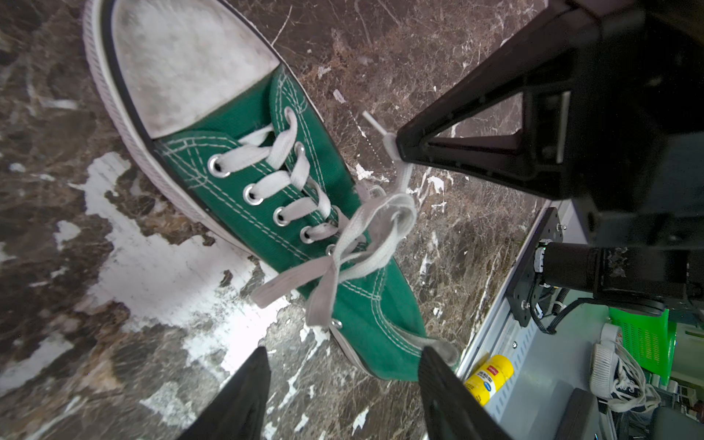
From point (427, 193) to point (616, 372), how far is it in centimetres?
69.4

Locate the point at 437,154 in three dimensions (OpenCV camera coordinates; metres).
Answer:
(0.052, -0.033, 0.133)

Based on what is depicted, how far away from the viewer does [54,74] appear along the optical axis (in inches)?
4.21

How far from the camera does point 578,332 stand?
51.1 centimetres

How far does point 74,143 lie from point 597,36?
20.2 centimetres

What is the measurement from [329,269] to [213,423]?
64 millimetres

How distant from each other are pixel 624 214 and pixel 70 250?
0.22 metres

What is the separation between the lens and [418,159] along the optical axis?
0.14 meters

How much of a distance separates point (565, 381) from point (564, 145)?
1.970ft

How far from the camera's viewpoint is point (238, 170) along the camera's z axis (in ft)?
0.36

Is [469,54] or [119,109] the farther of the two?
[469,54]

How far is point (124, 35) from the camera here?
0.294 ft

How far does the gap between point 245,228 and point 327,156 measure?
64 millimetres

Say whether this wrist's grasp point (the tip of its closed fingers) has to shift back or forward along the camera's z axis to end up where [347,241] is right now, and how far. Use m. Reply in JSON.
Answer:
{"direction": "forward", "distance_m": 0.018}

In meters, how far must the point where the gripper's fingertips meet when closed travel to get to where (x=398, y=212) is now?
0.07

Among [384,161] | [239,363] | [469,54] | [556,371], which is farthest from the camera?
[556,371]

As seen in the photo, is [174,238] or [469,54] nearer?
[174,238]

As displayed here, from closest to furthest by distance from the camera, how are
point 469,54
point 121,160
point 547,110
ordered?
point 547,110, point 121,160, point 469,54

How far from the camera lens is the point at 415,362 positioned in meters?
0.16

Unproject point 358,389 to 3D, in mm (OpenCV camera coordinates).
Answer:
(14, 130, 202)

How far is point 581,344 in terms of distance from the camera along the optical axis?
524 millimetres

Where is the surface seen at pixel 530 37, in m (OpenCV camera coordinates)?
(0.073, -0.066, 0.095)

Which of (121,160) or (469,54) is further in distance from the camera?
(469,54)

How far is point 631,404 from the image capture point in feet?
1.73

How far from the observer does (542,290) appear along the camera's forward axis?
1.356ft

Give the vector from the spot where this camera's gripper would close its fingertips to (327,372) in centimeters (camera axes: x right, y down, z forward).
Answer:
(-1.0, 5.7, 9.2)

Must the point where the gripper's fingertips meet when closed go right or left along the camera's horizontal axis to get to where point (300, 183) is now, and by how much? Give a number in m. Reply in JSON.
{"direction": "left", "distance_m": 0.020}
